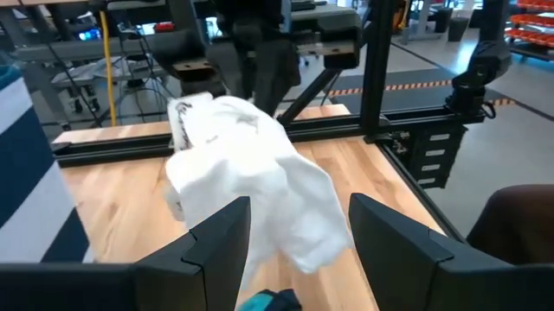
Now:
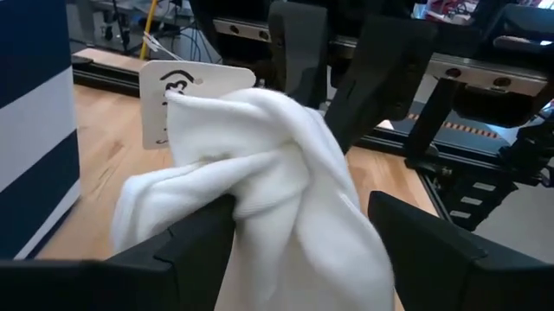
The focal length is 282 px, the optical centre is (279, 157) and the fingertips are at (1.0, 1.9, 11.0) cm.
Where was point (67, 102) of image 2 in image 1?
[60, 189]
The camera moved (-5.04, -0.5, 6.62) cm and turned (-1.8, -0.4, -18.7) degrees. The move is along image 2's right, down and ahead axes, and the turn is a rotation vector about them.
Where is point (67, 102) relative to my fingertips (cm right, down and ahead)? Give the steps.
In image 1: (60, 189)
Lens distortion: small
With the camera's turn undone = (60, 189) rotated by (1.8, 0.4, 18.7) degrees = (66, 109)
Disparity in y = 109 - 102 = 7 px, too small to triangulate
Estimated depth ≈ 25.7 cm
Right of the camera ≈ -19.7 cm
Down from the camera ≈ -5.2 cm
Offset = (right, down, depth) - fingertips = (-19.7, -5.2, 25.7) - (1.0, 1.9, 11.0) = (-20.7, -7.1, 14.7) cm
Is that point where the fingertips would close? no
